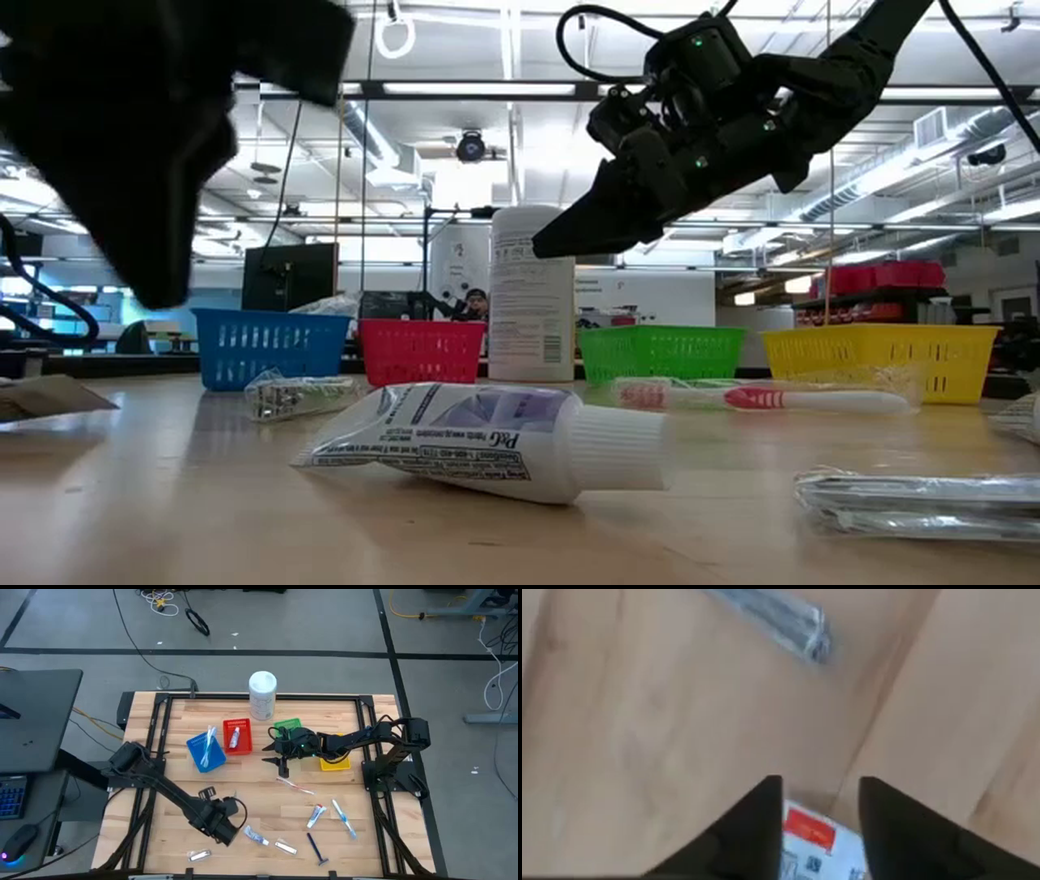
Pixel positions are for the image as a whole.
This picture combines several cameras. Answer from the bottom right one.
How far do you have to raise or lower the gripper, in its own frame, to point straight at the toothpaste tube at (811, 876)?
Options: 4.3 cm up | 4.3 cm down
4.3 cm down

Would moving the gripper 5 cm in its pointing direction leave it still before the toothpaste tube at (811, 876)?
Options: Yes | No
No

